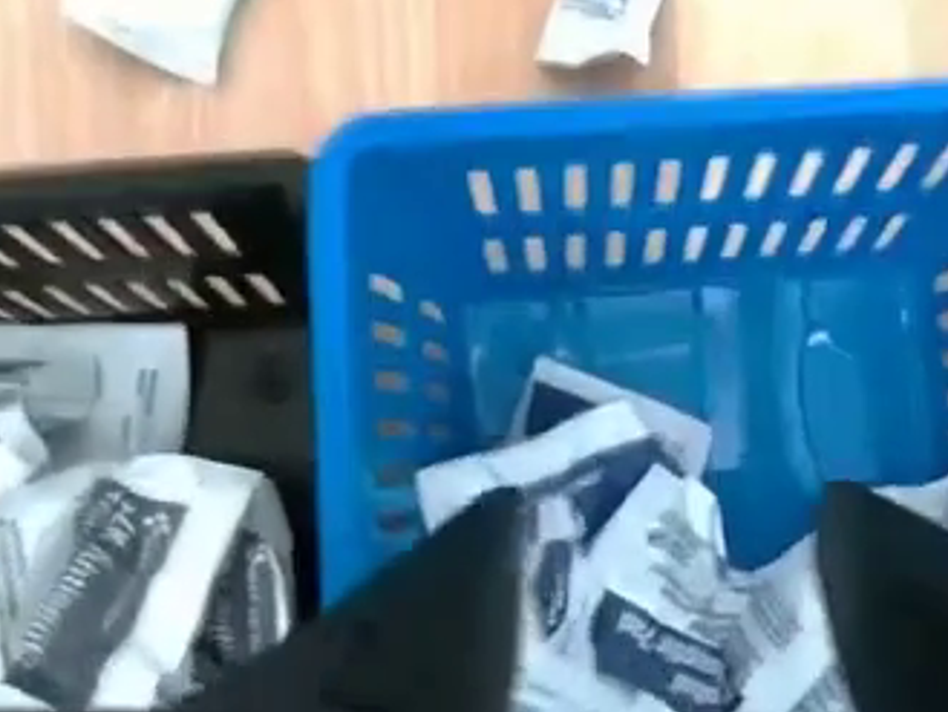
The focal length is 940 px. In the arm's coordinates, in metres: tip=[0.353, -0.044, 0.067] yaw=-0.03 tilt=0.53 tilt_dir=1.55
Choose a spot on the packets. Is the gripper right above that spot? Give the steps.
Packets: at (644, 621)
Where the gripper would land: (643, 520)
Error right in the picture ≈ -0.001 m
Error up in the picture ≈ -0.015 m
Picture right, in the arm's axes = (cos(yaw), sin(yaw)) = (cos(-0.03), sin(-0.03)) = (1.000, -0.030)
Picture up, in the arm's axes = (-sin(yaw), cos(yaw)) = (0.030, 1.000)
Move = error right · picture right + error up · picture up = -0.001 · (1.000, -0.030) + (-0.015) · (0.030, 1.000) = (-0.001, -0.015) m
New position = tip + move = (0.353, -0.044) + (-0.001, -0.015) = (0.352, -0.059) m
Length of the move = √((-0.001)² + (-0.015)²) = 0.015 m
Lined up (within 0.02 m)? 0.015 < 0.02, so yes
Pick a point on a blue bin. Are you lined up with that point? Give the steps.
Blue bin: at (773, 211)
Where the gripper would land: (643, 520)
Error right in the picture ≈ 0.021 m
Error up in the picture ≈ 0.050 m
Picture right, in the arm's axes = (cos(yaw), sin(yaw)) = (cos(-0.03), sin(-0.03)) = (1.000, -0.030)
Picture up, in the arm's axes = (-sin(yaw), cos(yaw)) = (0.030, 1.000)
Move = error right · picture right + error up · picture up = 0.021 · (1.000, -0.030) + 0.050 · (0.030, 1.000) = (0.023, 0.049) m
New position = tip + move = (0.353, -0.044) + (0.023, 0.049) = (0.376, 0.005) m
Length of the move = √(0.023² + 0.049²) = 0.054 m
Lined up (within 0.02 m)? 0.054 ≥ 0.02, so no
